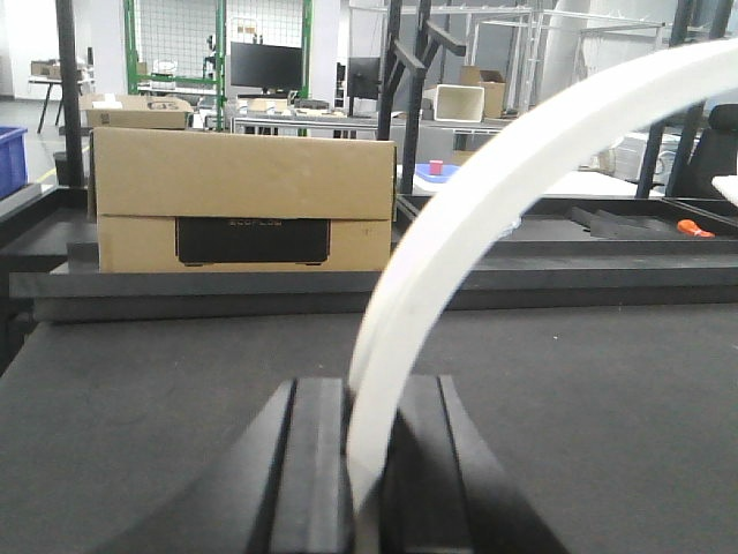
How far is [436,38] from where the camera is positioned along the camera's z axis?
1.88 metres

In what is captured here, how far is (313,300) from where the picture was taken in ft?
3.22

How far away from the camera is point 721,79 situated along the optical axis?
8.5cm

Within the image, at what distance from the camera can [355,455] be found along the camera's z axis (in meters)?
0.09

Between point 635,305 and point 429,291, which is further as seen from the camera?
point 635,305

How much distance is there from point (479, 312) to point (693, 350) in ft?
1.16

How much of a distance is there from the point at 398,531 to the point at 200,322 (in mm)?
903

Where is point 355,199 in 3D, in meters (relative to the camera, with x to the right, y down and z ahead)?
(0.000, -0.090, 0.967)

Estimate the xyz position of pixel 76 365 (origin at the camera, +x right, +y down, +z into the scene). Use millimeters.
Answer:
(-382, 155, 787)

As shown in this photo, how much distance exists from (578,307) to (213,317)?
0.68 m

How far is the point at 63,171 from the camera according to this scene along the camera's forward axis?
5.228ft

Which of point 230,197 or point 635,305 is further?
point 635,305

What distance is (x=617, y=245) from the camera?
4.570 feet

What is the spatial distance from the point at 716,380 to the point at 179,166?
0.88 metres

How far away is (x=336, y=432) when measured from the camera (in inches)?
3.52

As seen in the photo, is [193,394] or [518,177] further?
[193,394]

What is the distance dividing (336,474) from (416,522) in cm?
1.5

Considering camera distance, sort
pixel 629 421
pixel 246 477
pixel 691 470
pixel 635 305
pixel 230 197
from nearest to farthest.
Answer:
1. pixel 246 477
2. pixel 691 470
3. pixel 629 421
4. pixel 230 197
5. pixel 635 305

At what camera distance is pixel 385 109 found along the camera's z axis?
80.48 inches

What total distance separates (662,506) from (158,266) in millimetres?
757

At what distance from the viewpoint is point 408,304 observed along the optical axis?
86 mm

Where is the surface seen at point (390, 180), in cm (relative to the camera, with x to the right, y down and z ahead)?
(5.9, -12.2, 97.1)

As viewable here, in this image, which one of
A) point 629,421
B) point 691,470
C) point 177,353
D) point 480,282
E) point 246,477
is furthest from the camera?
point 480,282
